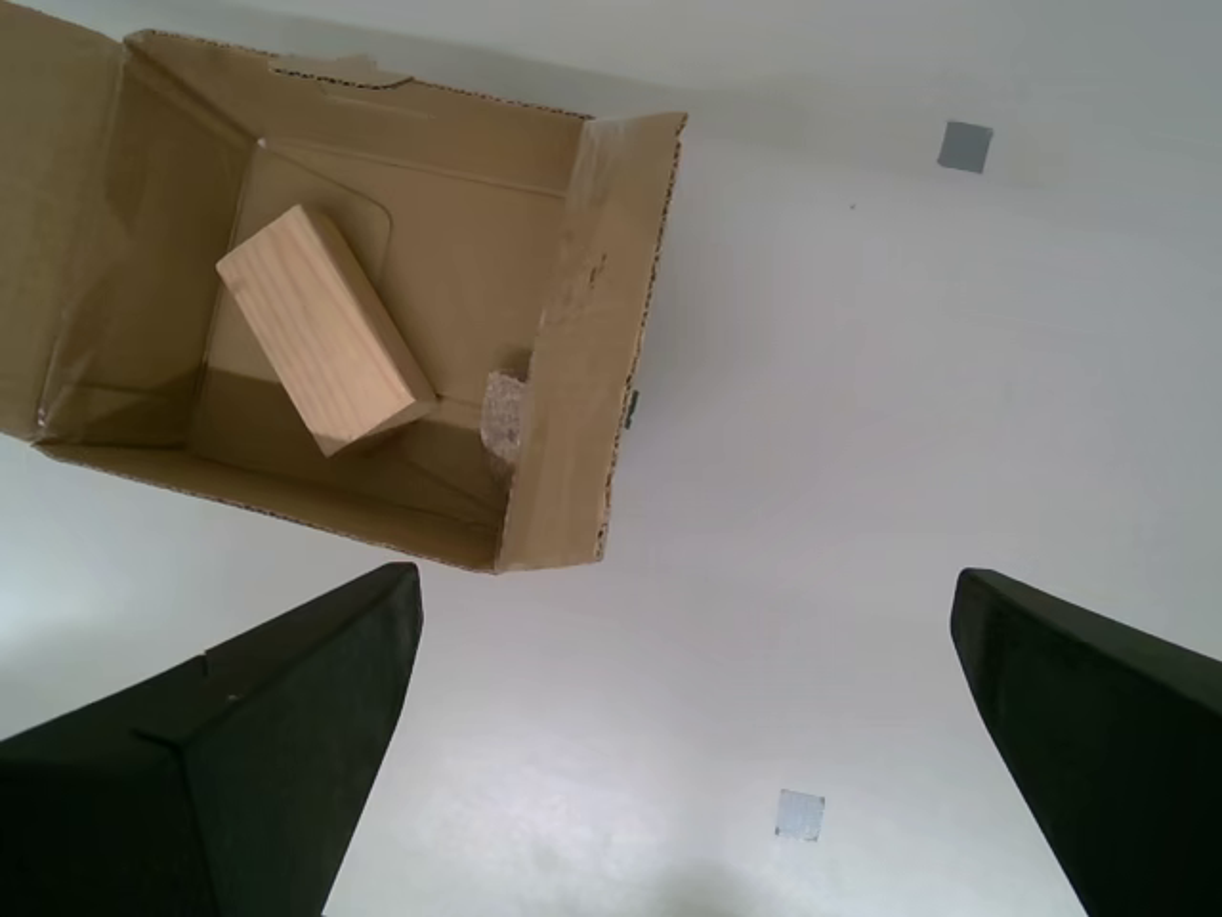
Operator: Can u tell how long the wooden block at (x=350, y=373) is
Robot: 12.9 centimetres
